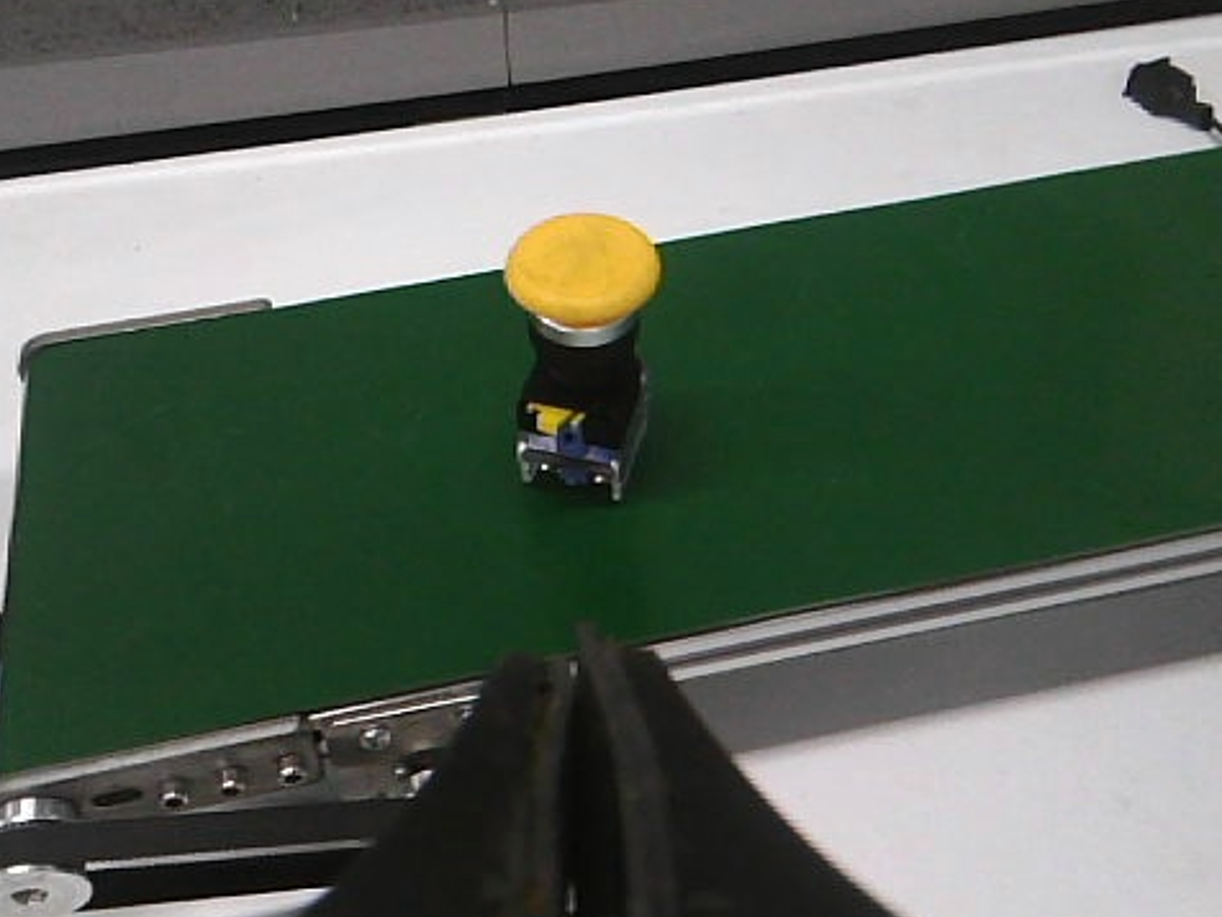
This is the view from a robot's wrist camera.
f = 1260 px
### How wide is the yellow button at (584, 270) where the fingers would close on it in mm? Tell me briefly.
roughly 36 millimeters

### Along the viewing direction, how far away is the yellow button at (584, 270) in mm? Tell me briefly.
294 millimeters or so.

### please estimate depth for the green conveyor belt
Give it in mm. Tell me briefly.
Close to 353 millimeters.

